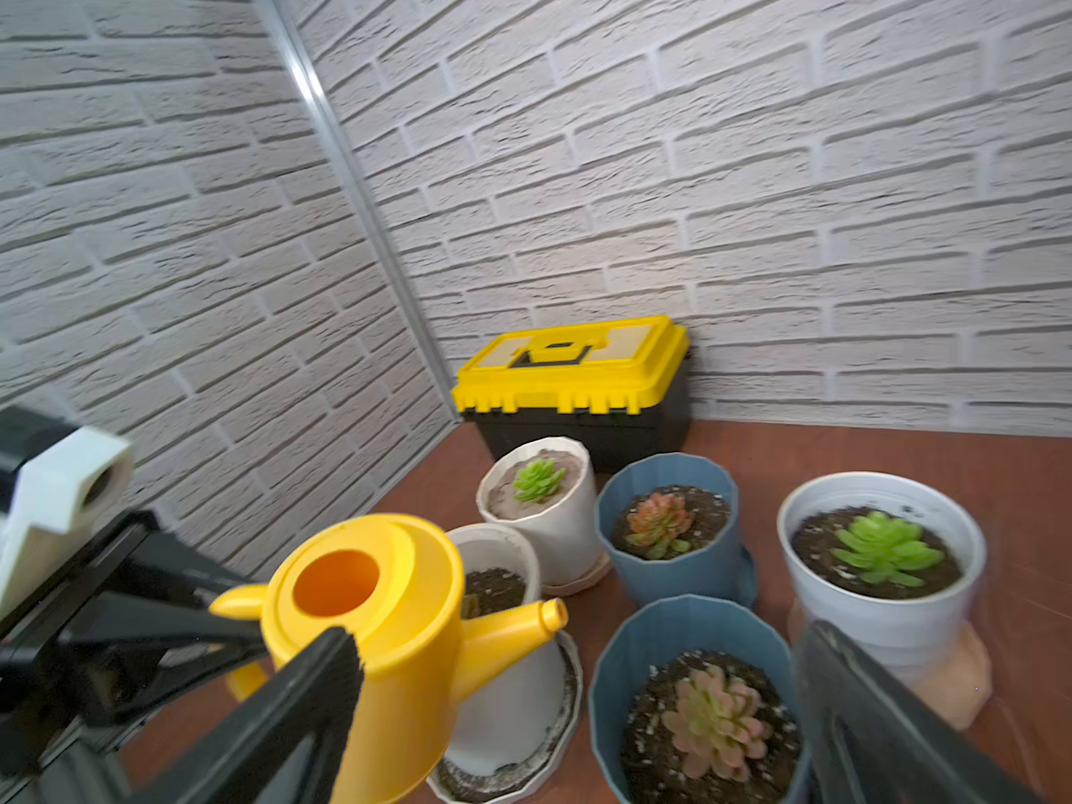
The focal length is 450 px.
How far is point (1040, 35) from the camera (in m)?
0.423
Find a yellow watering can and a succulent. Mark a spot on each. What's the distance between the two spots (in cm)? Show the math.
Yellow watering can: at (375, 578), depth: about 21.6 cm
Succulent: at (716, 726), depth: about 28.6 cm
Gap across the image: about 21.7 cm
Depth gap = 28.6 - 21.6 = 7.0 cm
Distance = sqrt(gap across the image^2 + depth gap^2) = sqrt(21.7^2 + 7.0^2) = 22.8 cm
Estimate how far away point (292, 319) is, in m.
0.813
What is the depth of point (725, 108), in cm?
56.2
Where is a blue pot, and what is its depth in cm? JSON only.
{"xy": [676, 626], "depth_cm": 35.7}
